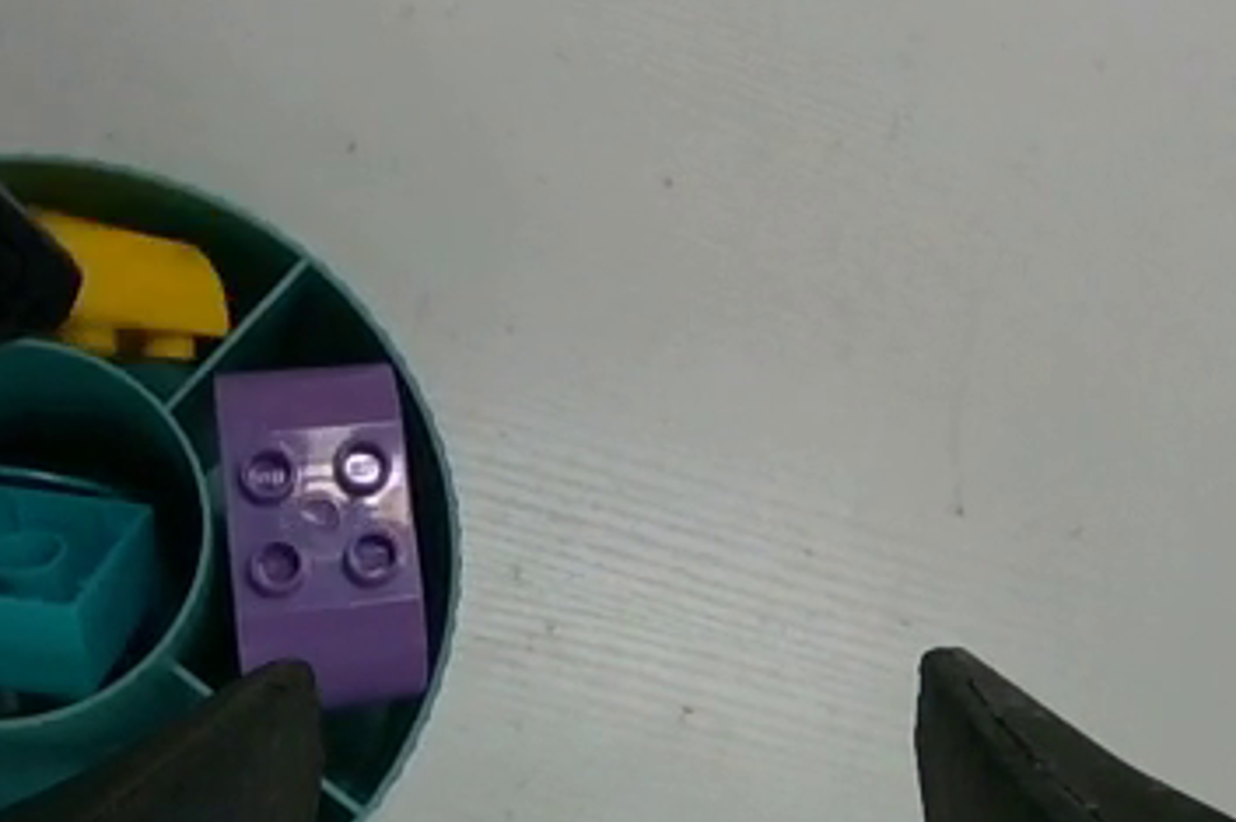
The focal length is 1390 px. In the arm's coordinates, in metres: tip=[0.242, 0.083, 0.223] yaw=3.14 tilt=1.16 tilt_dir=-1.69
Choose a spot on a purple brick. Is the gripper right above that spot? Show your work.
Purple brick: at (327, 592)
Spot straight below the gripper: (431, 799)
Error right in the image ≈ -0.029 m
Error up in the image ≈ 0.028 m
Image right, in the arm's axes = (cos(yaw), sin(yaw)) = (cos(3.14), sin(3.14)) = (-1.000, 0.002)
Image up, in the arm's axes = (-sin(yaw), cos(yaw)) = (-0.002, -1.000)
Move = error right × image right + error up × image up = -0.029 × (-1.000, 0.002) + 0.028 × (-0.002, -1.000) = (0.029, -0.028) m
Goal = tip + move = (0.242, 0.083) + (0.029, -0.028) = (0.271, 0.055) m
Distance to move = √(0.029² + (-0.028)²) = 0.040 m
Lined up (within 0.02 m)? 0.040 ≥ 0.02, so no
